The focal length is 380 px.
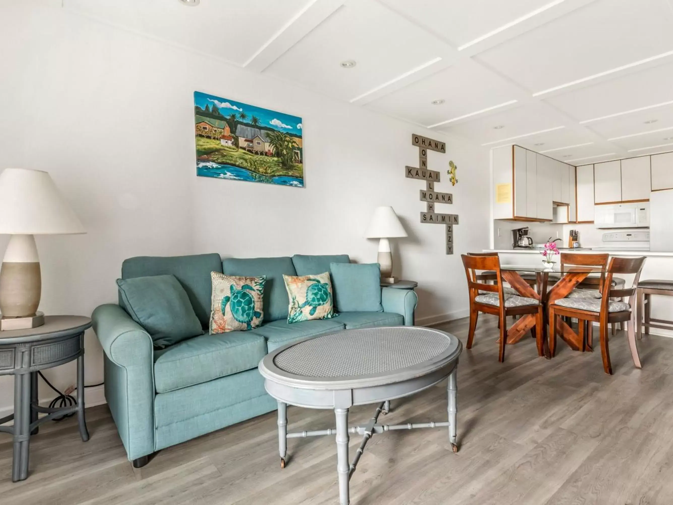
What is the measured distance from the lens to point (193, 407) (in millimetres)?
1904

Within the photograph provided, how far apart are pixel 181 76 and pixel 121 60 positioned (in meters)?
0.39

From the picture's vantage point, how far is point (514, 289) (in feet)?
12.1

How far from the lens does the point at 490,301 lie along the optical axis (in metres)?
3.47

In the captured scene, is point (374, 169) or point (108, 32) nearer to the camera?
point (108, 32)

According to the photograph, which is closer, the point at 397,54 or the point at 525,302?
the point at 397,54

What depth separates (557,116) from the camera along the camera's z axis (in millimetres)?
4136

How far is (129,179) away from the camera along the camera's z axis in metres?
2.58

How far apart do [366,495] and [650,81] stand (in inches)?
156

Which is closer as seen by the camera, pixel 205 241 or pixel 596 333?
pixel 205 241

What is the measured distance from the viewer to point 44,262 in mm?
2280

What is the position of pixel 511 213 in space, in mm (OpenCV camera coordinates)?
(2428, -542, 5288)

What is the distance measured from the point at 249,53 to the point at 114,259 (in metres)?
1.77

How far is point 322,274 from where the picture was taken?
300 cm

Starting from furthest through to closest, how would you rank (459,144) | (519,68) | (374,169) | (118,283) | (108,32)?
(459,144) → (374,169) → (519,68) → (108,32) → (118,283)

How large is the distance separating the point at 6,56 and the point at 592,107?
4825mm

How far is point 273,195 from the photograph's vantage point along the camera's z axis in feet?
10.7

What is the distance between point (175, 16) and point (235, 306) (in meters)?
1.85

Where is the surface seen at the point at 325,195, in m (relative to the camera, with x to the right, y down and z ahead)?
(-0.10, -0.55, 3.64)

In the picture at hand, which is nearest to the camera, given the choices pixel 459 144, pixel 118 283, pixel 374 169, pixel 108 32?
pixel 118 283

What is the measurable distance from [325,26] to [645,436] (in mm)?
2970

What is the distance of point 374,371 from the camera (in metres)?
1.47

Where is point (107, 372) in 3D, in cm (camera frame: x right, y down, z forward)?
(-131, 69, 219)
